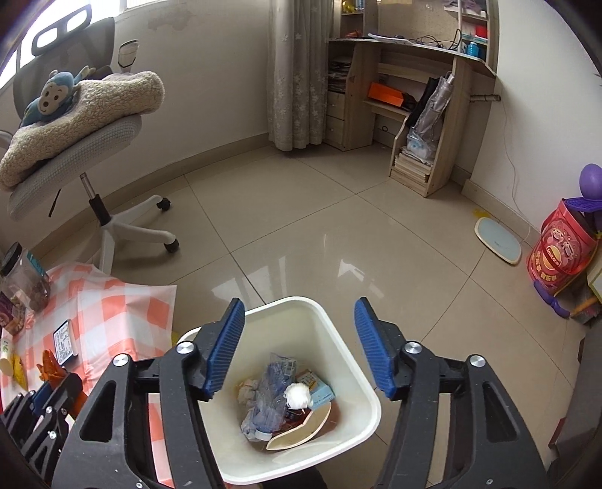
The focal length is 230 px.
The distance between the camera and pixel (488, 141) comes out to seventy-seven centimetres.
Out of pixel (230, 183) and pixel (263, 303), the one further from the camera is pixel (230, 183).
Seen from the camera, pixel (407, 161) lies at a depth of ninety-nine centimetres.
The camera sees pixel (383, 92) at a depth of one hundred six centimetres.
From the camera's viewpoint, the closer of pixel (359, 385) and pixel (285, 112) is pixel (359, 385).
